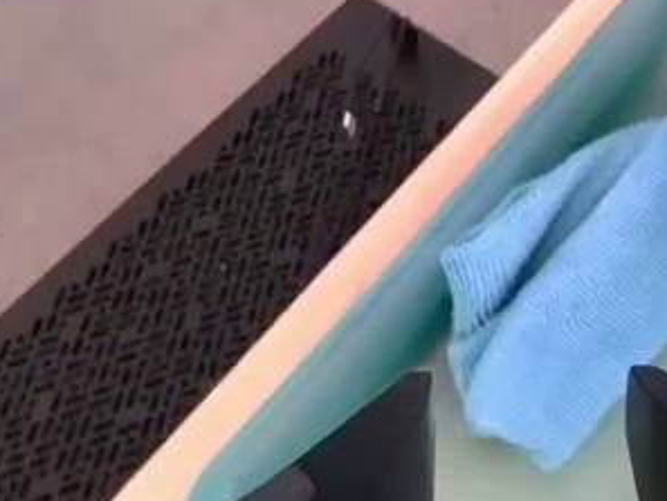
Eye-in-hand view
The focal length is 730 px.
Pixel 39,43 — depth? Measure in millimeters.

Approx. 1267 mm

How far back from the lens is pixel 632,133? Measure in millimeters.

Approx. 225 mm

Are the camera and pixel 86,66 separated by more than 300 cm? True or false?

False

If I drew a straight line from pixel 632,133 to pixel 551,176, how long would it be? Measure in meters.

Approx. 0.030 m

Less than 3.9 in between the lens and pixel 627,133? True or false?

False

